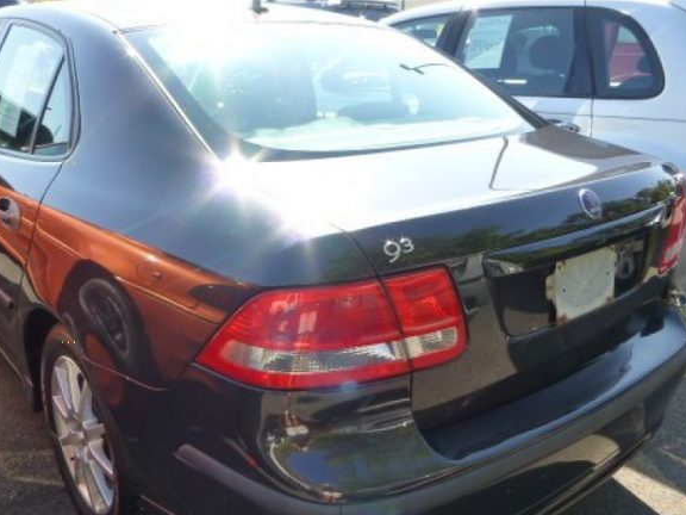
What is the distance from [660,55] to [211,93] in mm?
2578

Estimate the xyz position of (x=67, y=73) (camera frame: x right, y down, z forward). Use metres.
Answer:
(-0.88, -0.59, 2.40)

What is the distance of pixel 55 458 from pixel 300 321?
5.43ft

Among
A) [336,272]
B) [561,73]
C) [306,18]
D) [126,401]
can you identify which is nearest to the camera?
[336,272]

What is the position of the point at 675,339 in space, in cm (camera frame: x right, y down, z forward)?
(100, 25, 234)

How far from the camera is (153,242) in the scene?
1793 mm

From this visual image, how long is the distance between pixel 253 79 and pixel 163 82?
334mm

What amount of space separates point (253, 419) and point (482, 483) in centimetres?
54

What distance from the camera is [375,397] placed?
1591 millimetres

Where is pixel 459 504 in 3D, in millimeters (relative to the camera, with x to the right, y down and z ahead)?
(255, 544, 1668)

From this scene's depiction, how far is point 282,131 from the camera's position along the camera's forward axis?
7.25 feet

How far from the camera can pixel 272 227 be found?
5.35 feet

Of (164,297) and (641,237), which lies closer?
(164,297)

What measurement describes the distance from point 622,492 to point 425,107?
150 centimetres

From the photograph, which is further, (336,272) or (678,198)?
(678,198)

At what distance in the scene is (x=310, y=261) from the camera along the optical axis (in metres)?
1.55

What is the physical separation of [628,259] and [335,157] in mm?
862

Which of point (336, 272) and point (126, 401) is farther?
point (126, 401)

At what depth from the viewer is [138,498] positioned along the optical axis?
208 cm

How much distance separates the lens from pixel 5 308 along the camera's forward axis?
2684 mm

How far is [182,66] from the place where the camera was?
7.36 ft

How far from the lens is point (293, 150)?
2.04m

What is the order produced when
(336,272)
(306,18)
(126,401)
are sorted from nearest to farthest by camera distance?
(336,272) → (126,401) → (306,18)
